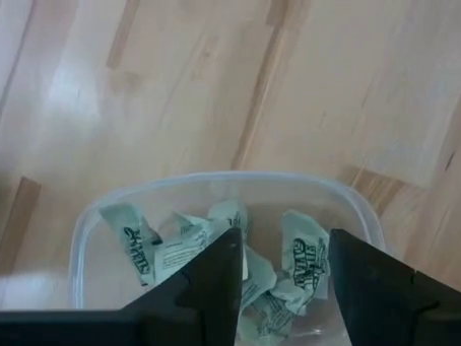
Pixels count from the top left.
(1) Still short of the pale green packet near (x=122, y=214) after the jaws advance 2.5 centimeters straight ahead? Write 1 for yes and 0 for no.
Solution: 1
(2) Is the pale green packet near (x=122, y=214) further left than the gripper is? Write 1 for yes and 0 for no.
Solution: 1
